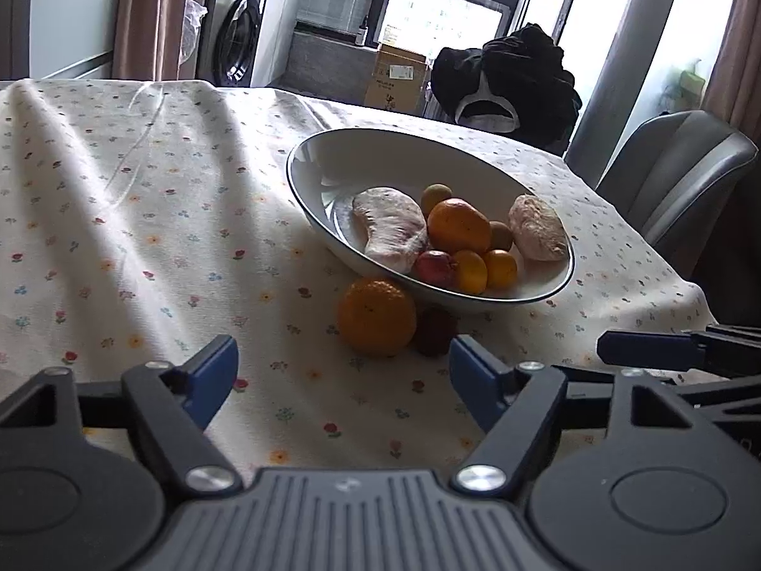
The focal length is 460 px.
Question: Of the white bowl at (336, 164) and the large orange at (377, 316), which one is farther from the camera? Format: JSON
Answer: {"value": "white bowl"}

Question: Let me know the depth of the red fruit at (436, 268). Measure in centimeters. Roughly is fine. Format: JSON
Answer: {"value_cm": 27}

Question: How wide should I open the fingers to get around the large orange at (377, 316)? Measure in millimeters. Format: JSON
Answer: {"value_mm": 38}

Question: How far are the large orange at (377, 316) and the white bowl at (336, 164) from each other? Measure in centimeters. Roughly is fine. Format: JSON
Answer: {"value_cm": 16}

